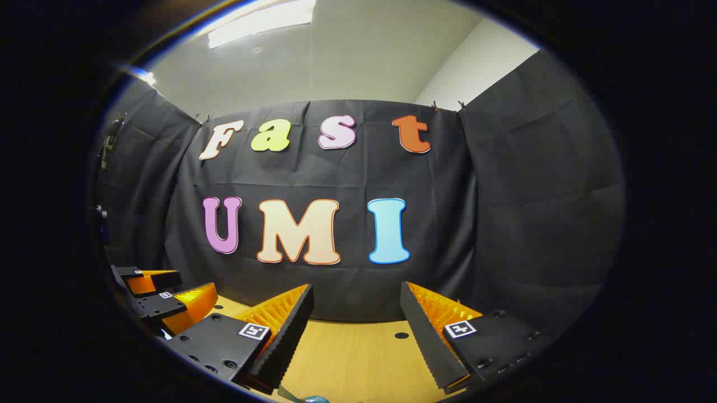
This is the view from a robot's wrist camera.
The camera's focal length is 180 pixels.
The nearer to the camera, of the surface at (256, 255) and the surface at (463, 144), is the surface at (256, 255).
The distance from the camera to the surface at (304, 187) is 0.774m.
Along the camera's viewing axis, the surface at (240, 170) is 0.767m out.
In the depth comparison of the surface at (224, 141) and the surface at (263, 89), the closer one is the surface at (224, 141).
From the surface at (224, 141) to the surface at (256, 255) it is 0.803m.
